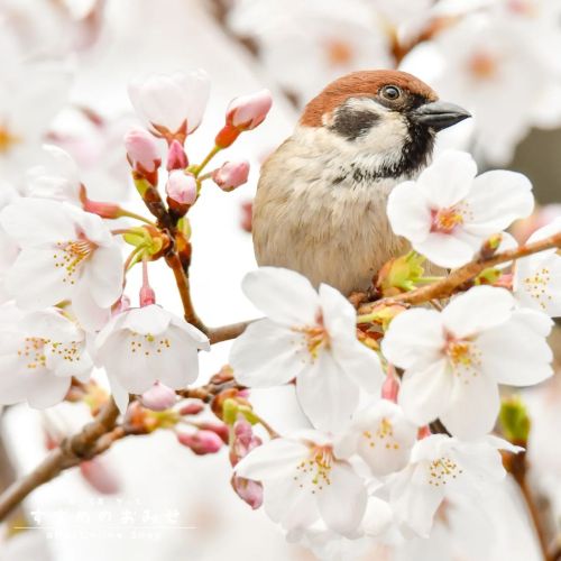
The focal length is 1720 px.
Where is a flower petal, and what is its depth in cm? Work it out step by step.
Position in the image: (283, 295)
Edges: (246, 276), (316, 313)
Size in the image = √((316 - 246)² + (313 - 276)²) = 79 px
True size ≈ 1.4 cm
Depth = focal length × true size / size in the image = 1720 × 1.4 / 79 = 30.5 cm
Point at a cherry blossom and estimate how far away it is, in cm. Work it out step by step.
Position in the image: (467, 358)
Edges: (399, 392), (550, 322)
Size in the image = √((550 - 399)² + (392 - 322)²) = 166 px
True size ≈ 3.0 cm
Depth = focal length × true size / size in the image = 1720 × 3.0 / 166 = 31.1 cm
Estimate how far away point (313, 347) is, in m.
0.314
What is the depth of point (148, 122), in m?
0.343
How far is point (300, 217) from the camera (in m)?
0.422
